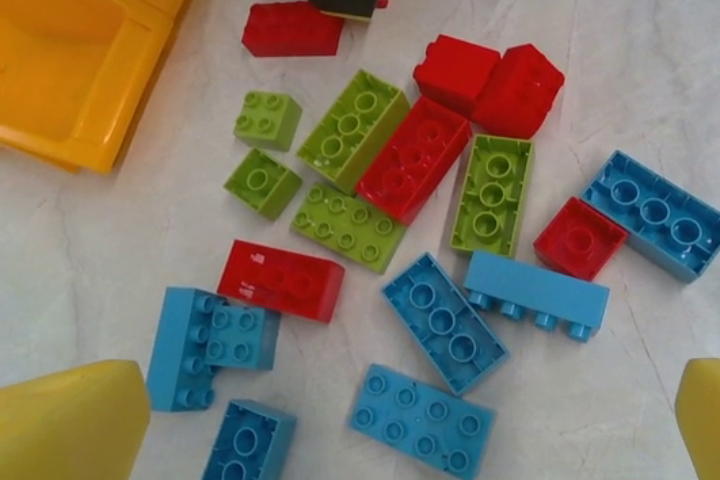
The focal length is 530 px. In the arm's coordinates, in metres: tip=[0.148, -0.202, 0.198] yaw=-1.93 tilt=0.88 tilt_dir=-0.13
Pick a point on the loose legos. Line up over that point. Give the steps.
Loose legos: at (410, 167)
Going straight down, the gripper lands at: (512, 400)
Offset right in the image ≈ -0.041 m
Offset up in the image ≈ 0.115 m
Image right, in the arm's axes = (cos(yaw), sin(yaw)) = (cos(-1.93), sin(-1.93)) = (-0.352, -0.936)
Image up, in the arm's axes = (-sin(yaw), cos(yaw)) = (0.936, -0.352)
Move = offset right × image right + offset up × image up = -0.041 × (-0.352, -0.936) + 0.115 × (0.936, -0.352) = (0.122, -0.002) m
Goal = tip + move = (0.148, -0.202) + (0.122, -0.002) = (0.270, -0.204) m
Distance to move = √(0.122² + (-0.002)²) = 0.122 m
Lined up to begin with (within 0.02 m)? 0.122 ≥ 0.02, so no
